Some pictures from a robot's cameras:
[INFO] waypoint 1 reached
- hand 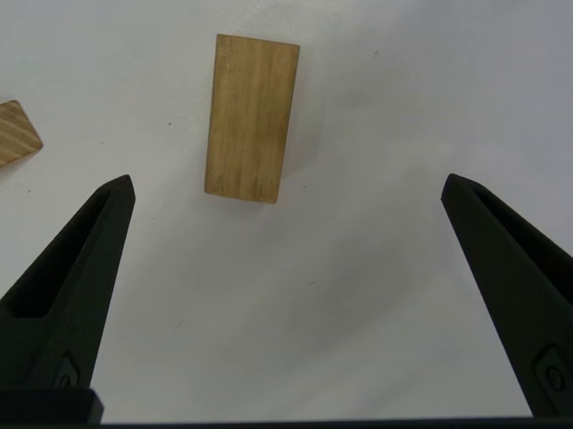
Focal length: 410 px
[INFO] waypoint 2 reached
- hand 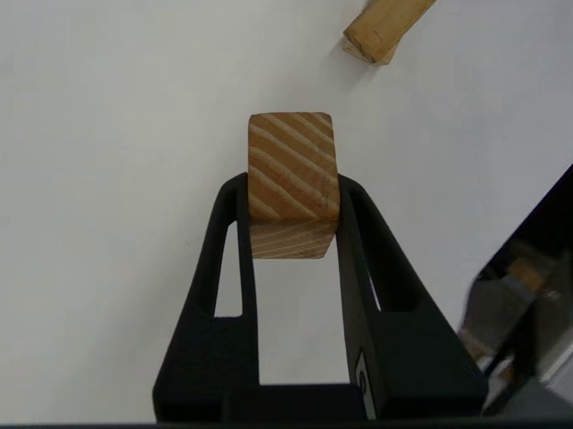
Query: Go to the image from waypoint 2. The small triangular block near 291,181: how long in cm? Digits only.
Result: 4.5
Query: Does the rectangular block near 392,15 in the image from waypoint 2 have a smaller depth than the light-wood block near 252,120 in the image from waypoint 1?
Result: Nope.
